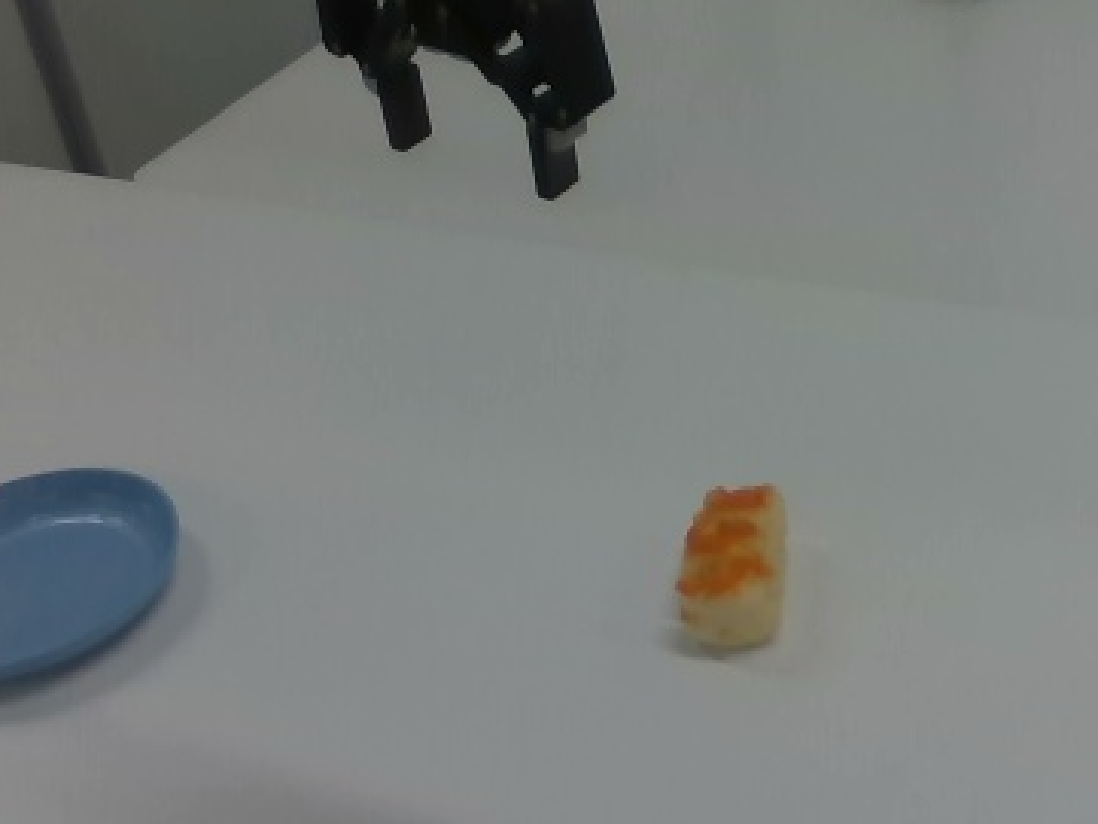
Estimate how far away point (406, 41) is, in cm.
82.0
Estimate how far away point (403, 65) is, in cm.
84.3
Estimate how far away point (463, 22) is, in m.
0.768
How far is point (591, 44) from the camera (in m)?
0.764
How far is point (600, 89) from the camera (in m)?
0.775
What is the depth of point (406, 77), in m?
0.846
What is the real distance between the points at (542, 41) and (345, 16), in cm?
12.4
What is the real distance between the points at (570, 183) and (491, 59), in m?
0.068
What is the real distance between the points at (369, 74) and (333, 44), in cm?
2.4
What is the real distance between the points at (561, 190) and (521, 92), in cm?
4.9
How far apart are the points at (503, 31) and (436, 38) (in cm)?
3.3
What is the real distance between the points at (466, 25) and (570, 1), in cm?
4.8
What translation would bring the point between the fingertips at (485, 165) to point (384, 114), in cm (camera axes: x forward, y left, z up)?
0.7, 4.7, 2.4
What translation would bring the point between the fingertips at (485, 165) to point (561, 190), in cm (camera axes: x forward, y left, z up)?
-3.6, -3.7, -1.4
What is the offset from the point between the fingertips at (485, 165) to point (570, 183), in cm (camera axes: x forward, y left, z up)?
-3.4, -4.1, -1.2
